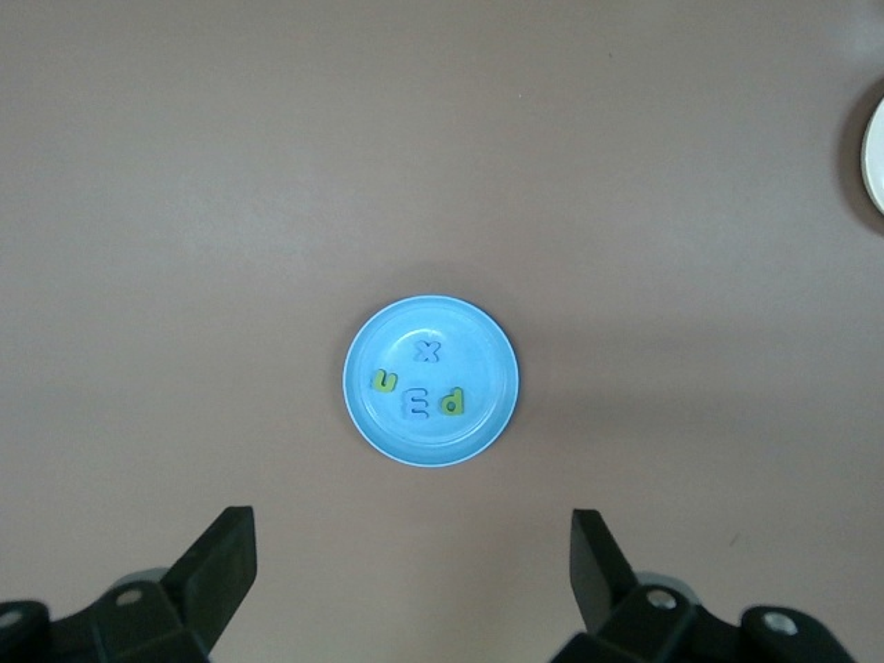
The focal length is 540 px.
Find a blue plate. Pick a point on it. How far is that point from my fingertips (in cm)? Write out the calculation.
Where the fingertips would meet: pixel (412, 539), depth: about 16.4 cm
Blue plate: pixel (431, 369), depth: about 62.9 cm
Forward = object depth - fingertip depth = 62.9 - 16.4 = 46.5 cm
Right of the fingertips: about -0.7 cm
Down from the fingertips: about -2.5 cm
Straight-line distance = sqrt(forward^2 + right^2 + down^2) = sqrt(46.5^2 + (-0.7)^2 + (-2.5)^2) = 46.6 cm
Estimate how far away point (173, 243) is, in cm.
60.9
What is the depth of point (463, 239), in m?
0.616
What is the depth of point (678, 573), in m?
0.671
